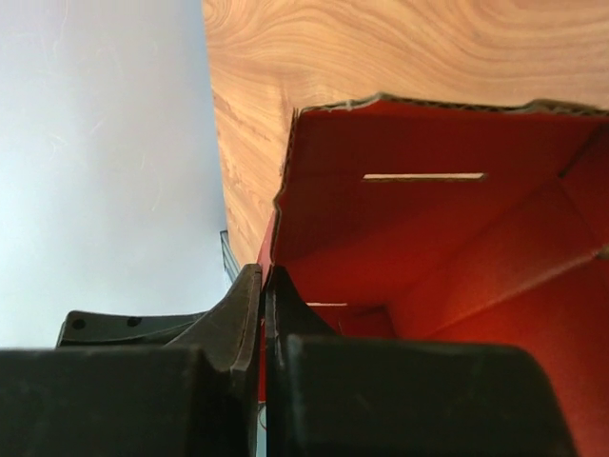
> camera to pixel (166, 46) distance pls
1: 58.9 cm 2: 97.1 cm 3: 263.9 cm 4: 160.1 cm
1
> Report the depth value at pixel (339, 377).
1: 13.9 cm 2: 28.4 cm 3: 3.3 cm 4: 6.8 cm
3
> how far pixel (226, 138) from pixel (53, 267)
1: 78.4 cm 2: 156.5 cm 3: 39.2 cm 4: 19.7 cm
3
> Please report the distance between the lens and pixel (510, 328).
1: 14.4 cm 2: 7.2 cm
1
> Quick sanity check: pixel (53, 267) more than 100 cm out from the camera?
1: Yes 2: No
2
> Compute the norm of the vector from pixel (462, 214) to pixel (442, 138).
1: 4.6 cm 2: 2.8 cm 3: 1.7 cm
1
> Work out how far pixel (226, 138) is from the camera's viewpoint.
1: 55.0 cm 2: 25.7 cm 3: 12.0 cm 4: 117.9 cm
1
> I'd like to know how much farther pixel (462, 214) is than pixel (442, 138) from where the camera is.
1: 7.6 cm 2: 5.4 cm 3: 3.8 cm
3
